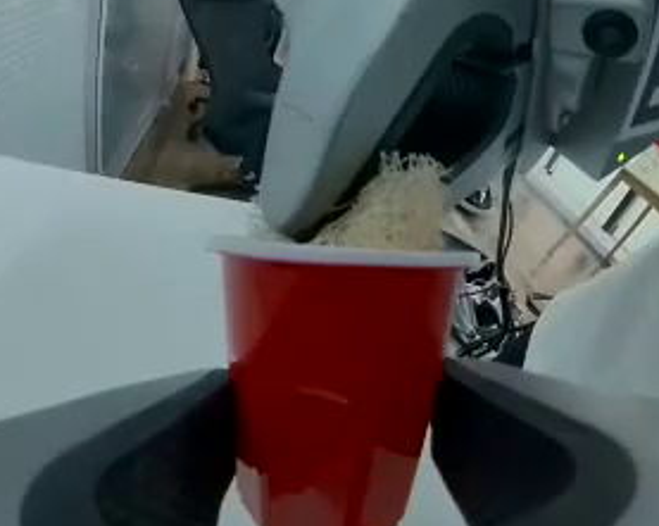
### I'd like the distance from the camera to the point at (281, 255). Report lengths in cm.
Estimated at 8.1 cm.

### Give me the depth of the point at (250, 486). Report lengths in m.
It's about 0.106 m away.

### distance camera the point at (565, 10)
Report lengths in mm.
75 mm from the camera.

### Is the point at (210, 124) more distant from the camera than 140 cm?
No.

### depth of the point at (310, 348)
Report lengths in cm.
Maybe 8.7 cm.

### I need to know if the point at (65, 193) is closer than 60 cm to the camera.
Yes.

